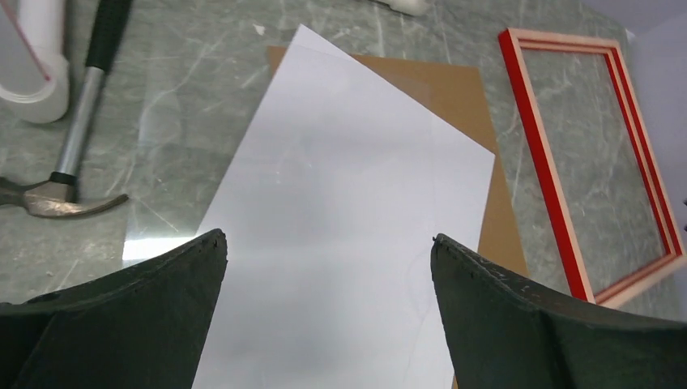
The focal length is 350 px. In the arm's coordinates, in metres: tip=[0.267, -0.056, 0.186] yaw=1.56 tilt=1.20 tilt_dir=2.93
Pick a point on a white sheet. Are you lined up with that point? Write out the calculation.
White sheet: at (356, 177)
Where the gripper would land if lowered vertically: (243, 263)
Gap right in the picture ~ 0.109 m
Gap up in the picture ~ 0.093 m
Picture right, in the arm's axes = (cos(yaw), sin(yaw)) = (cos(1.56), sin(1.56)) = (0.011, 1.000)
Picture up, in the arm's axes = (-sin(yaw), cos(yaw)) = (-1.000, 0.011)
Move = gap right * picture right + gap up * picture up = 0.109 * (0.011, 1.000) + 0.093 * (-1.000, 0.011) = (-0.092, 0.110) m
New position = tip + move = (0.267, -0.056) + (-0.092, 0.110) = (0.175, 0.054) m
Distance to move = sqrt((-0.092)**2 + 0.110**2) = 0.143 m
Lined up (within 0.02 m)? 0.143 >= 0.02, so no
